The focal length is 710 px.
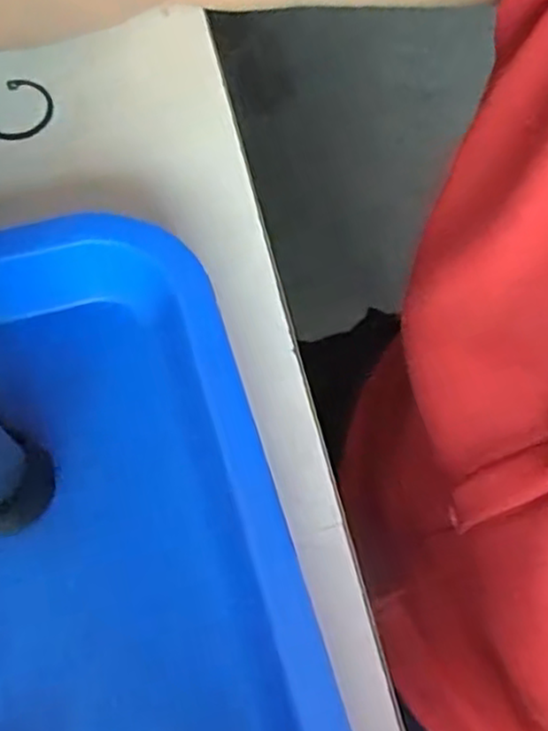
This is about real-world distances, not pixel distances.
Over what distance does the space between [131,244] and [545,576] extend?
18.4cm

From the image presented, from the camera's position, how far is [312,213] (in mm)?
1053

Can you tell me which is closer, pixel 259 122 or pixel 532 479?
pixel 532 479

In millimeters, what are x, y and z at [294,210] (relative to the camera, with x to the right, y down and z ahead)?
(26, -233, 1043)

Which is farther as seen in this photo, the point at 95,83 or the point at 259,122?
the point at 259,122

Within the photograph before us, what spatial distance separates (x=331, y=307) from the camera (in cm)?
108.9

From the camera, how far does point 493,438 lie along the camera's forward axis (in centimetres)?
24.7

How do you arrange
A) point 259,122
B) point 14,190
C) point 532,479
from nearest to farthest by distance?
point 532,479, point 14,190, point 259,122

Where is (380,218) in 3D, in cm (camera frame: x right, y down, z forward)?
(15.5, -22.5, 107.3)

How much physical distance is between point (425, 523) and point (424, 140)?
0.812 m

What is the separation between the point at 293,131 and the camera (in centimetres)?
98.2

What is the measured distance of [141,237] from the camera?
276 mm

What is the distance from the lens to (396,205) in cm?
107.2

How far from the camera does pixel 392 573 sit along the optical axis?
358 millimetres

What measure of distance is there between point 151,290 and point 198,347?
0.032m

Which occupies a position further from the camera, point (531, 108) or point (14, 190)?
point (14, 190)

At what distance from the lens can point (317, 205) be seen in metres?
1.047

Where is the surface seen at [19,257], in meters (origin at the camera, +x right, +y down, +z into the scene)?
(-0.101, -0.043, 0.268)

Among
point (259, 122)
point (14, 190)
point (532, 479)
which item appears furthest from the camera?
point (259, 122)

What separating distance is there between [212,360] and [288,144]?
76.0 centimetres

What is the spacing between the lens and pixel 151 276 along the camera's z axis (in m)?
0.285

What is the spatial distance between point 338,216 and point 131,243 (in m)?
0.821

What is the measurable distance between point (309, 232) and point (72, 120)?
0.747 metres
